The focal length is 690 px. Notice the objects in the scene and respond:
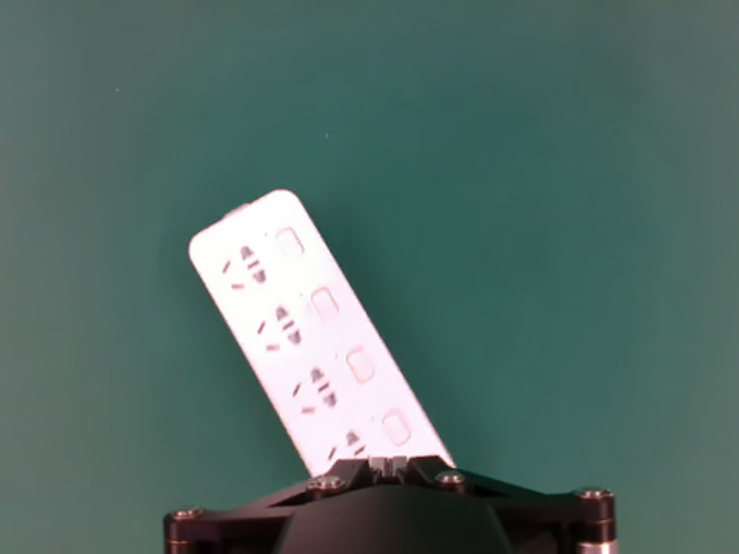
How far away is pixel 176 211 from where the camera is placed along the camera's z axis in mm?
441

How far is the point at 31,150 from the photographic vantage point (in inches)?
17.60

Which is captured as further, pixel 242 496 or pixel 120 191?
pixel 120 191

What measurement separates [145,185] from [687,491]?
38.4 cm

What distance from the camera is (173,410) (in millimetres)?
426

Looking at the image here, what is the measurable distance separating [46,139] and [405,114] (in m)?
0.226

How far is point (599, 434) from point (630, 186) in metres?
0.156

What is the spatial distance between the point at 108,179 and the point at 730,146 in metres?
0.395

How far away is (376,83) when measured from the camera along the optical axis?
1.449 ft

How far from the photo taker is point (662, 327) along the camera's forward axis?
1.402ft

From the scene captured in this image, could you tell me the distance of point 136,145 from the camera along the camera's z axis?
446mm

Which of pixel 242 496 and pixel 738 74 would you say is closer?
pixel 242 496

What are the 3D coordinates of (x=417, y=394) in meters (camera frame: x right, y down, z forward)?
(0.030, 0.072, 0.421)

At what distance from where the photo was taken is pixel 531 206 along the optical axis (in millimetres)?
434

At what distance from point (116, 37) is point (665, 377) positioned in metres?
0.407

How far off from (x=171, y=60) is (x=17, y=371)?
214 millimetres

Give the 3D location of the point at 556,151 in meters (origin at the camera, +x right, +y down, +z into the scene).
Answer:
(0.119, -0.080, 0.438)

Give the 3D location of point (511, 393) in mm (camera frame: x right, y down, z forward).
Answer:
(87, 71, 421)

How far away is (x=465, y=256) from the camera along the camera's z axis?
0.430 m

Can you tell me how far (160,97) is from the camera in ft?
1.472
